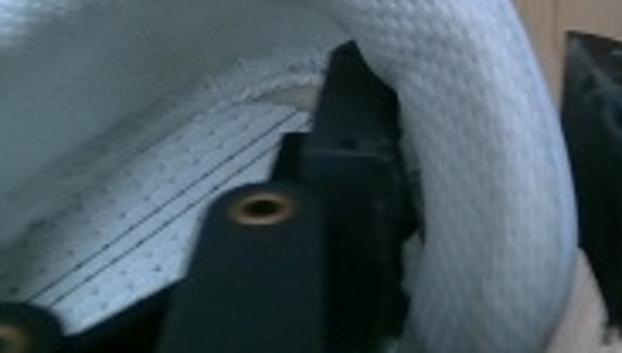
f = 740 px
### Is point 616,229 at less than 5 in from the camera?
yes

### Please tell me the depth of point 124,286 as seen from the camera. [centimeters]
approx. 13.4 cm

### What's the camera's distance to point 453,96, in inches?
approx. 3.2 in

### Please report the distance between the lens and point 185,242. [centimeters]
approx. 13.8 cm

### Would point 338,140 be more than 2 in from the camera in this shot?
yes

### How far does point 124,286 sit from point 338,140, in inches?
approx. 2.7 in

